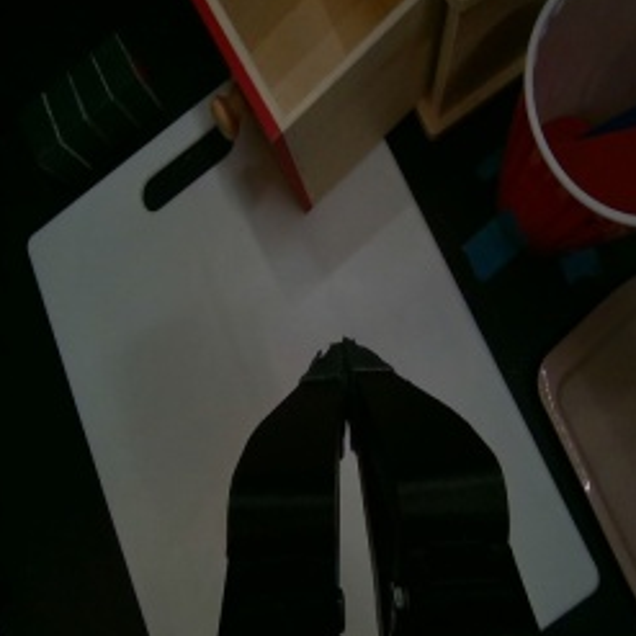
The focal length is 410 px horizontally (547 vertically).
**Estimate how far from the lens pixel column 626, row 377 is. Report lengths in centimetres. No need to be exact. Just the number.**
25

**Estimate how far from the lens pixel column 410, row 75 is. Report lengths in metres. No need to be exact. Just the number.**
0.25

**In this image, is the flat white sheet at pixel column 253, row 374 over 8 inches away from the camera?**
Yep.

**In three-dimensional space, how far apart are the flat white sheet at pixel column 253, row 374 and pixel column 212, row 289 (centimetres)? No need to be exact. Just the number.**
6

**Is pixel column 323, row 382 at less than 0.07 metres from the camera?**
Nope.

